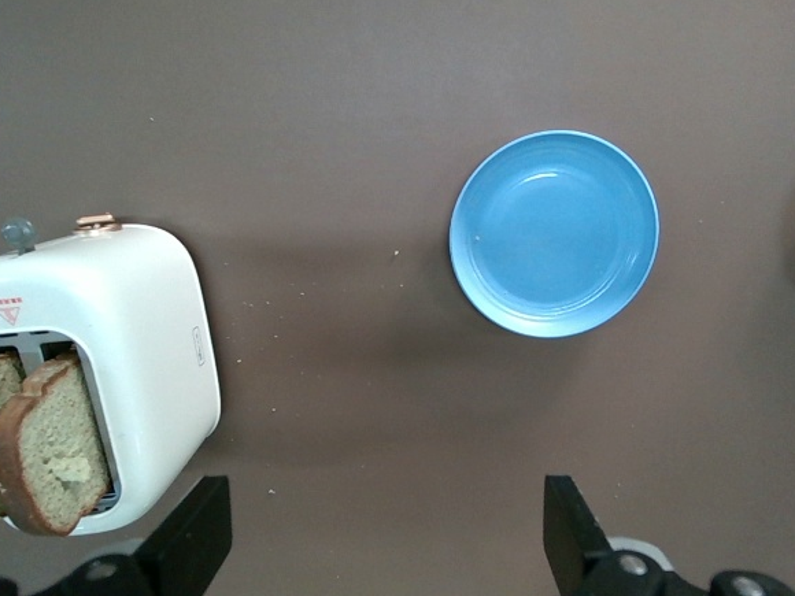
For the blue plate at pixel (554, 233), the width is 19.8 centimeters.
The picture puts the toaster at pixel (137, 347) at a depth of 39.7 centimeters.
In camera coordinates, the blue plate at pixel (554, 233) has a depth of 51.6 centimeters.
